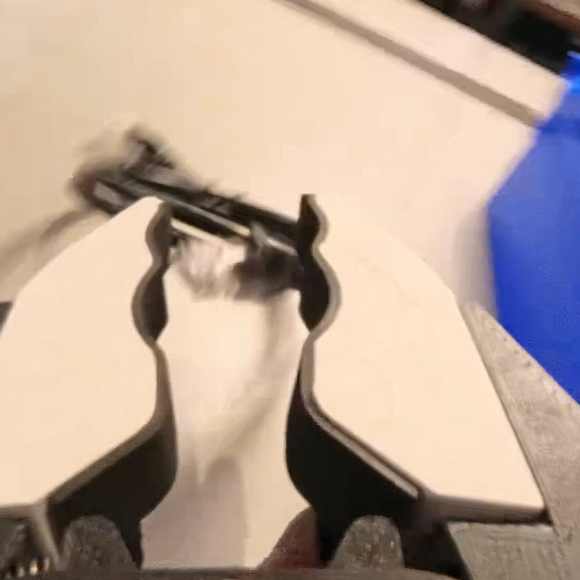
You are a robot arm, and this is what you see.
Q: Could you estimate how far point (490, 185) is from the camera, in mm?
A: Roughly 400 millimeters.
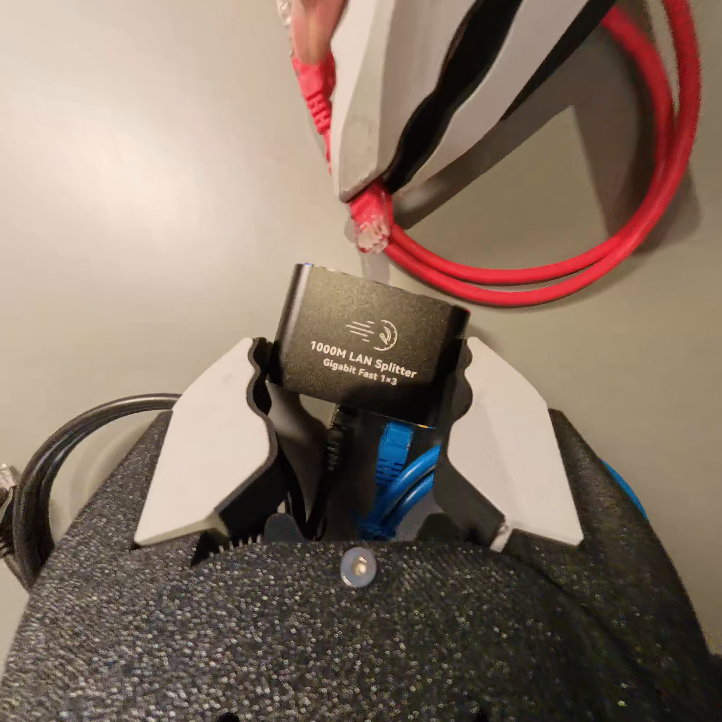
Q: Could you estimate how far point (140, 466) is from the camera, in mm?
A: Roughly 70 millimeters.
